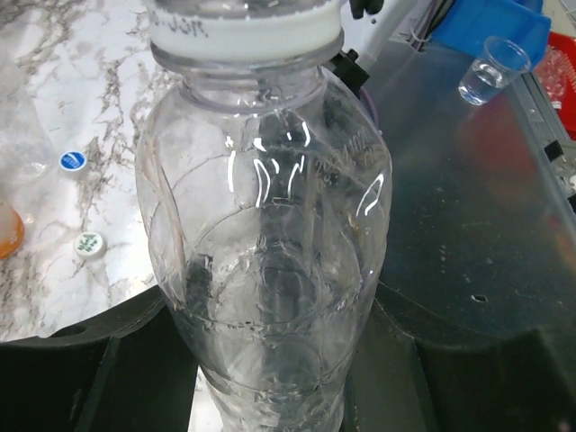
Query: If the orange bottle at x=11, y=222 were nudged away from the picture's centre line, which way would it travel, right or left?
Result: left
Query: If the white cap at x=88, y=243 were pushed to the right in the image, would it end up nearer the photo's centre?
Result: yes
Query: Would the orange bottle at x=11, y=222 sit on the left once the photo is rotated through 180 degrees?
Result: no
